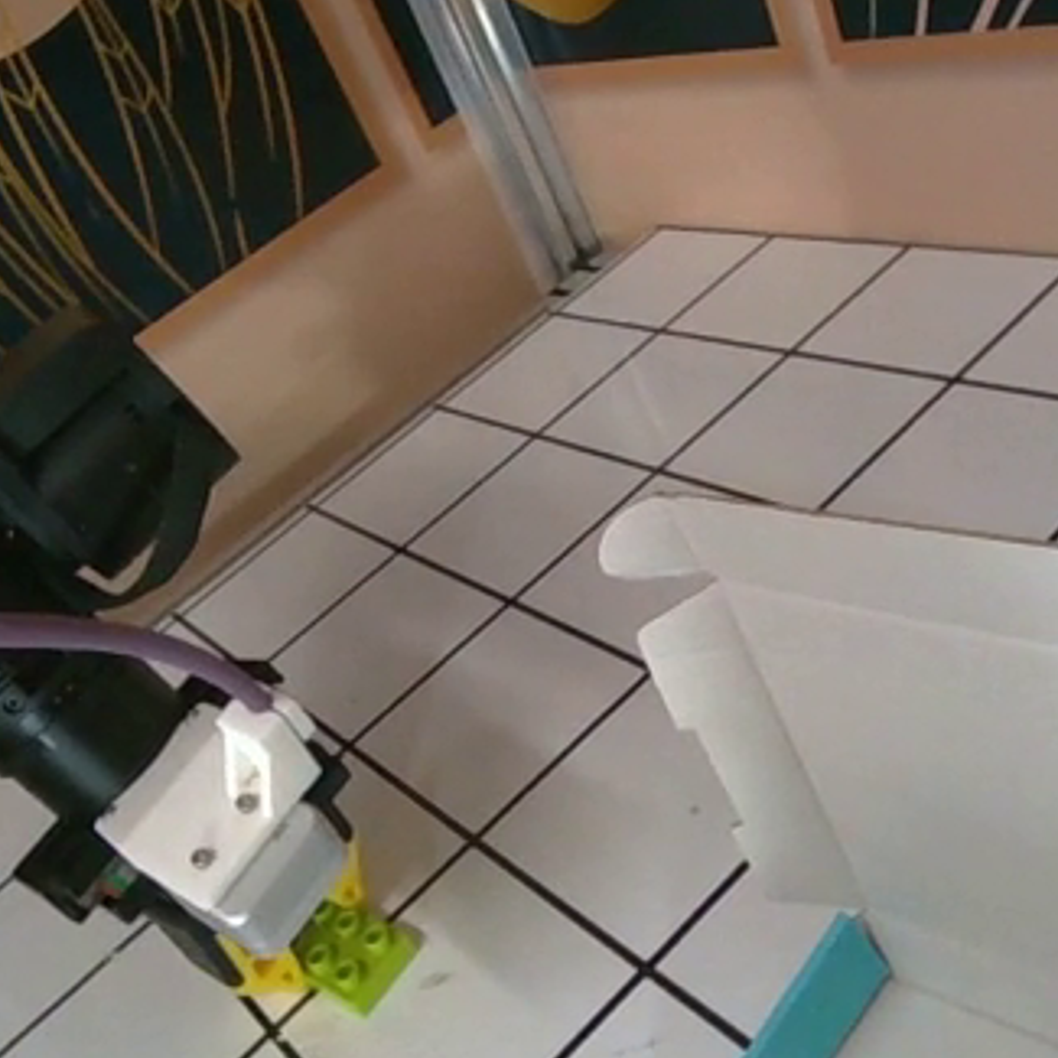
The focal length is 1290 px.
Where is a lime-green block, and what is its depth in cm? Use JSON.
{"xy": [356, 952], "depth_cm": 45.7}
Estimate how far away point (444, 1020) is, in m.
0.431
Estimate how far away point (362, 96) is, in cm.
80.9
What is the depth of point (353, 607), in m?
0.653
